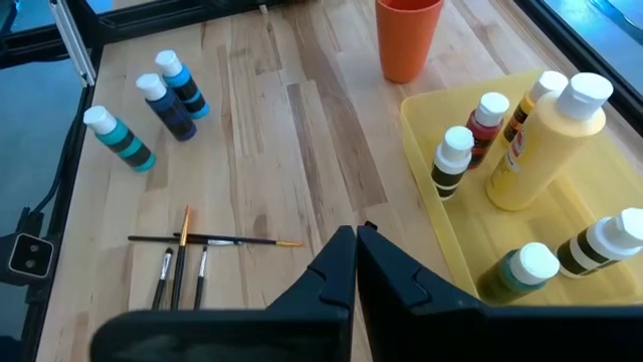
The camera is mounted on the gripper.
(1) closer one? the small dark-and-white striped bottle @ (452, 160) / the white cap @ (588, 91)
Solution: white cap
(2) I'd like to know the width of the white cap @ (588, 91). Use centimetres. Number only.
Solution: 2.7
